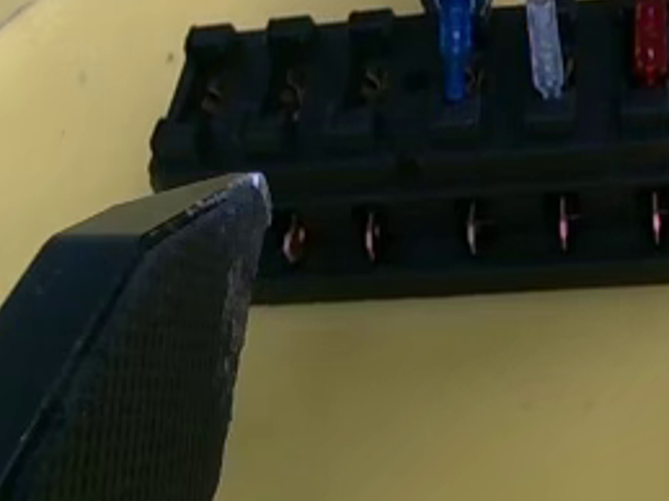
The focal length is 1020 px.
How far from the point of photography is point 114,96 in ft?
0.72

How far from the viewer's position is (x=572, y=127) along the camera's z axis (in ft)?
0.48

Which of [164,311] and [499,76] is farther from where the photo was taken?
[499,76]

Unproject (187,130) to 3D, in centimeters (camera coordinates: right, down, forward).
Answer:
(-2.3, -1.9, 16.6)

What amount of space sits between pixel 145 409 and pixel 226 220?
0.02 meters

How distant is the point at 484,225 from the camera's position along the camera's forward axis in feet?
0.52

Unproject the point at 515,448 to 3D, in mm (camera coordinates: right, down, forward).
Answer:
(26, 28, 147)

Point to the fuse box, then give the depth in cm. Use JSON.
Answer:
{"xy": [453, 158], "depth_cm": 15.0}

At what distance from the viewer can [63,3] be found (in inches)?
9.58

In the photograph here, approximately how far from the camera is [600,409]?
0.15 meters

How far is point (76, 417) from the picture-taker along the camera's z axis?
0.07m

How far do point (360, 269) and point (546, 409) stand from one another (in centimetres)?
3.7

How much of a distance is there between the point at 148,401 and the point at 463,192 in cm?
8.5

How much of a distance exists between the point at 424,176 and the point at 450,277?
0.02m

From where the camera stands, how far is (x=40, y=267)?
0.255ft

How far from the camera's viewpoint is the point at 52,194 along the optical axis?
0.681 feet

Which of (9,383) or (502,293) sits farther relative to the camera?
(502,293)

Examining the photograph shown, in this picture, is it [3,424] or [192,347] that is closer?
[3,424]
